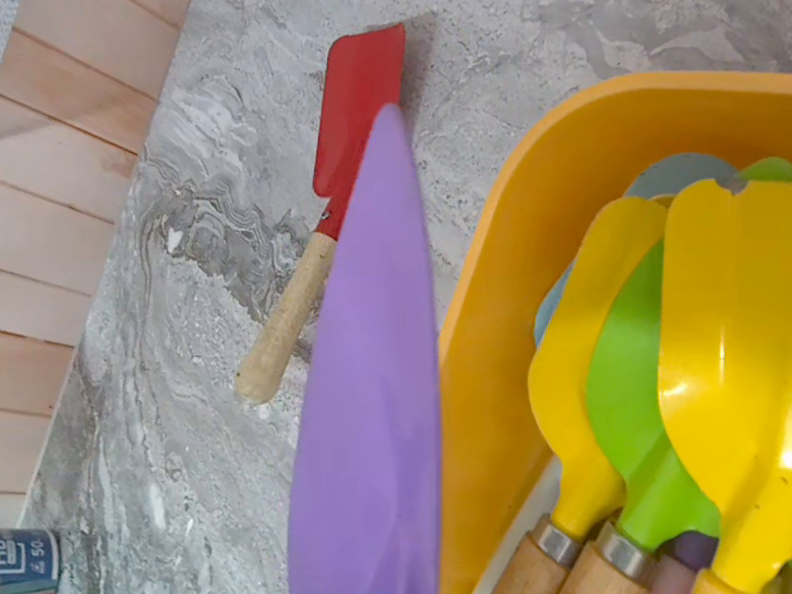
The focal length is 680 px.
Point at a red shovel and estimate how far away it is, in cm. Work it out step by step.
Position in the image: (363, 62)
Opposite edges: (271, 399), (376, 31)
Size in pixels = √((376 - 271)² + (399 - 31)²) = 383 px
True size ≈ 19.8 cm
Distance from the camera = focal length · true size / size in pixels = 680 · 19.8 / 383 = 35.2 cm
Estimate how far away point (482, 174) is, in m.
0.33
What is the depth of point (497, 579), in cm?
24.8
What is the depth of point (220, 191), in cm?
49.0
